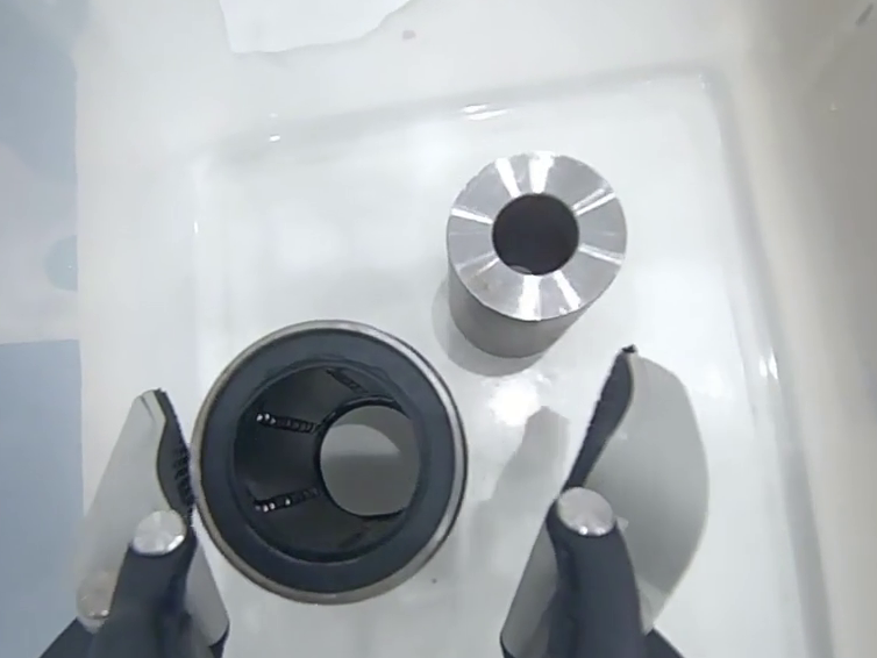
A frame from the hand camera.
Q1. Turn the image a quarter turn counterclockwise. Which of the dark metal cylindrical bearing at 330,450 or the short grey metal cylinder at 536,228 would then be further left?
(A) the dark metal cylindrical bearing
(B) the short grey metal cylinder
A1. B

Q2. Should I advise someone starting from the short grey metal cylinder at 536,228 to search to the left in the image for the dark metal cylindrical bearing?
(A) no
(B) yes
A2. B

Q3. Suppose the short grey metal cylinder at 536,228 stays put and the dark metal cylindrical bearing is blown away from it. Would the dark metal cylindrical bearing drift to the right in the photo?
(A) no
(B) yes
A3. A

